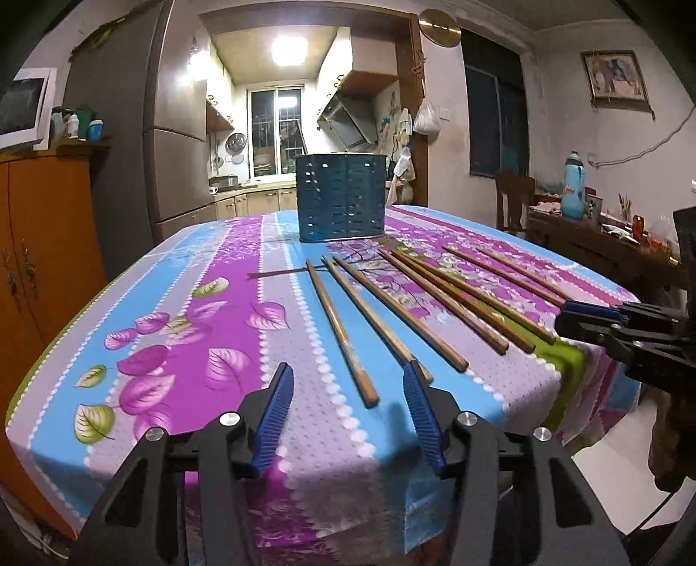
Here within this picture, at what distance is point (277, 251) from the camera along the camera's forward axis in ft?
1.235

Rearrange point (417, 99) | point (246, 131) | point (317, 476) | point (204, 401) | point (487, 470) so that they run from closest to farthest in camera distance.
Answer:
point (487, 470), point (317, 476), point (204, 401), point (417, 99), point (246, 131)

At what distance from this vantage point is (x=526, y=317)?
0.646 ft

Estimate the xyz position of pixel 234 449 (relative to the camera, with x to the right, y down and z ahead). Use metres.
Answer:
(-0.033, 0.044, 0.064)

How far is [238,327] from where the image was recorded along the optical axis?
196mm

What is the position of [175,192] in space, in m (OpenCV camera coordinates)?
(-0.659, -0.401, 0.820)

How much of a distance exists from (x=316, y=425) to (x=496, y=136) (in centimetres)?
233.2

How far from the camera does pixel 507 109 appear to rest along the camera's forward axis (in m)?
1.531

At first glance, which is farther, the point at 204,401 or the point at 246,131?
the point at 246,131

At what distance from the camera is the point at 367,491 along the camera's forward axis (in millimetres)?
99

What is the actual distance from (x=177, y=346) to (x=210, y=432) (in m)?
0.137

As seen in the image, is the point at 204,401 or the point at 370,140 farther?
the point at 370,140

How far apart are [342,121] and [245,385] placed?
9.352ft

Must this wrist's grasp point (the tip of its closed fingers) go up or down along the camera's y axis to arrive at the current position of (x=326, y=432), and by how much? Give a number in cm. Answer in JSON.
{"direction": "down", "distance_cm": 2.8}

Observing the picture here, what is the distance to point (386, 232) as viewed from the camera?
18.50 inches

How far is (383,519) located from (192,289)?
10.92 inches

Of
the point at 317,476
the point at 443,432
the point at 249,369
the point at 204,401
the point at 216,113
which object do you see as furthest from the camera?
the point at 216,113

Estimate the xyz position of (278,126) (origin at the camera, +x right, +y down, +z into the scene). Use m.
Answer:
(-0.942, -2.334, 3.072)

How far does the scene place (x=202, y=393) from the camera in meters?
0.131

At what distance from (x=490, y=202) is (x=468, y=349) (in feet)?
6.641

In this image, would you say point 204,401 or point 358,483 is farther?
point 204,401

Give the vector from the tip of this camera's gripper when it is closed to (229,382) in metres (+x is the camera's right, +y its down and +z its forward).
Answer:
(-0.069, 0.016, 0.011)

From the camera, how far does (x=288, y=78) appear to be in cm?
261.6

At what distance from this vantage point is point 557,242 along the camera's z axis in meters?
0.892

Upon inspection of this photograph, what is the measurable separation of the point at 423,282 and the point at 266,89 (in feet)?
12.793

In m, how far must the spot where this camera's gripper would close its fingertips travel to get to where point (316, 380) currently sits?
0.026

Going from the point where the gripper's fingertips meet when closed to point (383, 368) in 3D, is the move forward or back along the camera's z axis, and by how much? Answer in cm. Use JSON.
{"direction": "forward", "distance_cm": 2.3}
